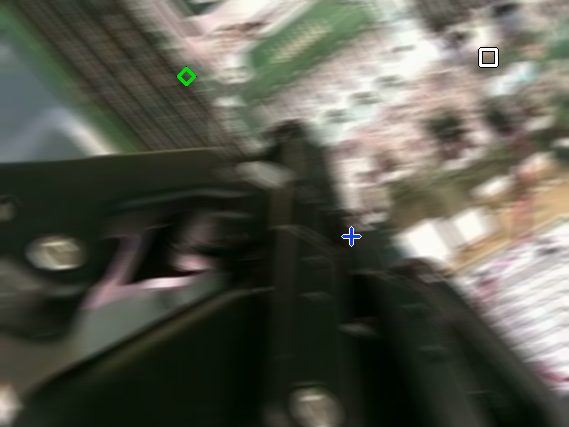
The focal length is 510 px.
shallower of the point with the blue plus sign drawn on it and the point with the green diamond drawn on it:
point with the blue plus sign drawn on it
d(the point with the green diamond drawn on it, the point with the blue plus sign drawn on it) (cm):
12
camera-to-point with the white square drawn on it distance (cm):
21
